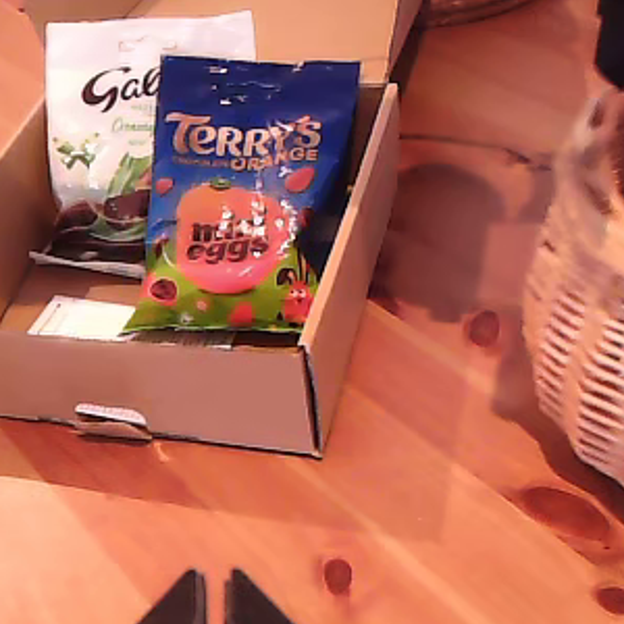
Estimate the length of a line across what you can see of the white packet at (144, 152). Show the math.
Actual span: about 13.9 cm
Edge pixels: (137, 276), (152, 20)
Span in the image = sqrt((152 - 137)^2 + (276 - 20)^2) = 256 px
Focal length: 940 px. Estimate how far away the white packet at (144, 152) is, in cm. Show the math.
Distance from the camera = focal length * actual span / span in the image = 940 * 13.9 / 256 = 51.0 cm
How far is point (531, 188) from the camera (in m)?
0.516
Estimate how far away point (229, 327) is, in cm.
46.4
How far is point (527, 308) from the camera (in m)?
0.395
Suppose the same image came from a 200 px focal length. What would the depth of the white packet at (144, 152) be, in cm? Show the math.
Distance from the camera = focal length * actual span / span in the image = 200 * 13.9 / 256 = 10.9 cm
